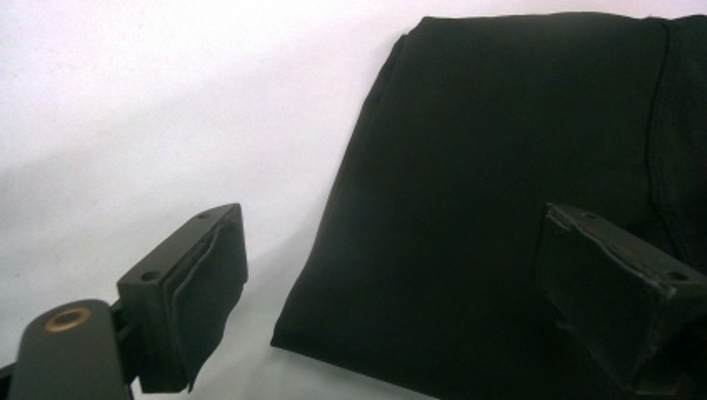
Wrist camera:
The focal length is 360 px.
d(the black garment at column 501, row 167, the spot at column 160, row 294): 12 centimeters.
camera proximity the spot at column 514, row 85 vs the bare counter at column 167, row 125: The bare counter at column 167, row 125.
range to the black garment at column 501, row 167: 14 centimeters.
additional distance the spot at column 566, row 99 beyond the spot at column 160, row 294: 10 centimeters.
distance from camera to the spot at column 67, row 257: 11 centimeters.
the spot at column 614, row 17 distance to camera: 19 centimeters.
